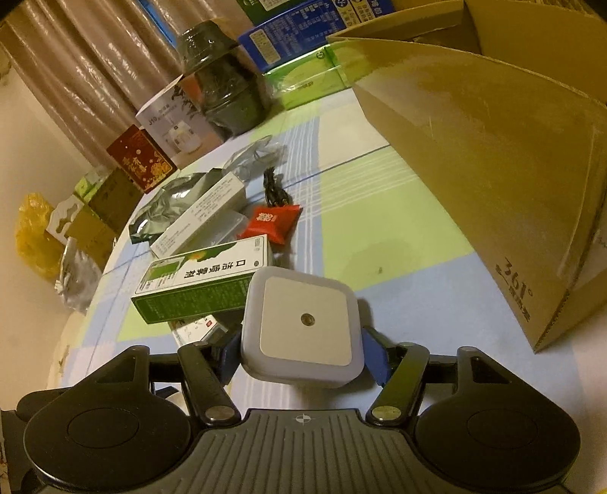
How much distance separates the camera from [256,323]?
0.395ft

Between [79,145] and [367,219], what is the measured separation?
212.4 centimetres

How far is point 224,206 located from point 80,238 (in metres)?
1.204

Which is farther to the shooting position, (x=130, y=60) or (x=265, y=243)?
(x=130, y=60)

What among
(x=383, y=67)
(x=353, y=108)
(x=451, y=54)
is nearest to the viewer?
(x=451, y=54)

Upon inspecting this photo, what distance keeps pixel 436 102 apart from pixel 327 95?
0.433 m

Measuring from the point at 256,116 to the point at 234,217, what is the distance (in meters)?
0.349

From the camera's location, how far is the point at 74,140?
1351 millimetres

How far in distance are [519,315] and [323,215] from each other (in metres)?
0.189

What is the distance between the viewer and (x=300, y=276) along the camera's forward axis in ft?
0.474

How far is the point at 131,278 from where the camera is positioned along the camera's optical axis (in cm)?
39.9

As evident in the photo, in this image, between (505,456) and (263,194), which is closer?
(505,456)

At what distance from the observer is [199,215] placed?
0.915 feet

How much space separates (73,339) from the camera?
1044 mm

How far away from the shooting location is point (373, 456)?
0.044 m

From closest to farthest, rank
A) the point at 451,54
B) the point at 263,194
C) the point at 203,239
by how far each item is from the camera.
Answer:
the point at 451,54, the point at 203,239, the point at 263,194

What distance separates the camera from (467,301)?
147 millimetres

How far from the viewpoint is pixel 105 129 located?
1.377m

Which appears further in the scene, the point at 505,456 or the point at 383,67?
the point at 383,67

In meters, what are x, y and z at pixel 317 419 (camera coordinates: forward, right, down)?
(0.055, 0.003, 0.034)

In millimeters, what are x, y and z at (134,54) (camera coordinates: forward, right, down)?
(1030, -914, -1137)

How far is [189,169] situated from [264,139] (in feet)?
0.951

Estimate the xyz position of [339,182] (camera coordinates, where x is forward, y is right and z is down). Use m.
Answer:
(0.284, 0.038, -0.082)
